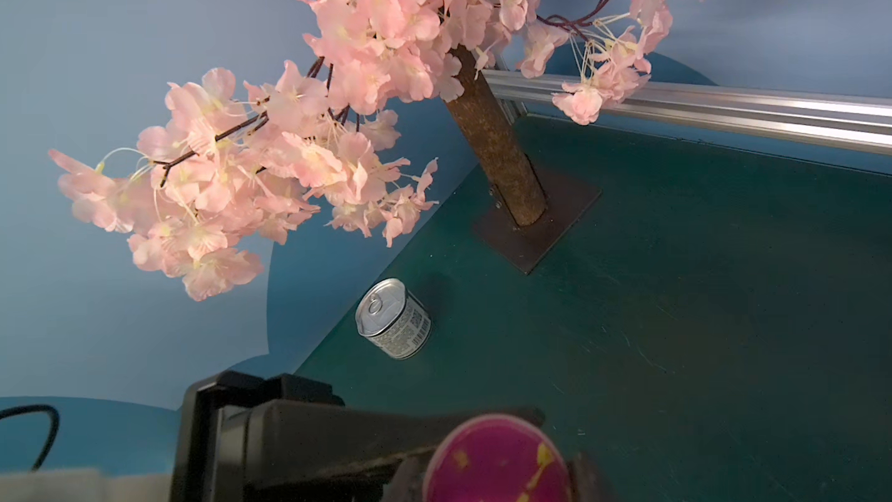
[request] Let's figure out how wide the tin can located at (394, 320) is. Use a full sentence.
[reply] Measured across, the tin can located at (394, 320) comes to 3.7 inches.
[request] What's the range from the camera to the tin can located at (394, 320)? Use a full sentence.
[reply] The tin can located at (394, 320) has a depth from the camera of 19.8 inches.
